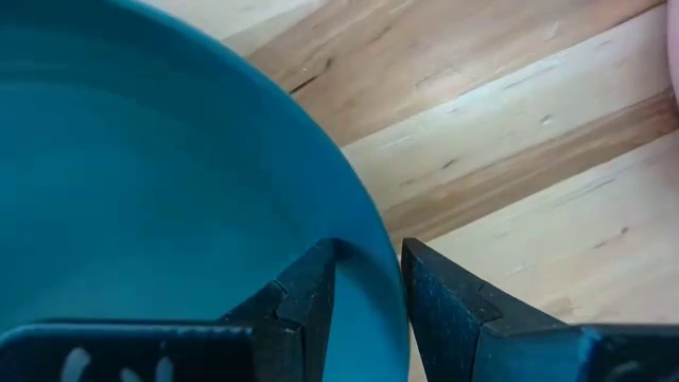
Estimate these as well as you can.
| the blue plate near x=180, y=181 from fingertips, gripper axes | 6 cm left; 2 cm up; 1 cm forward. |
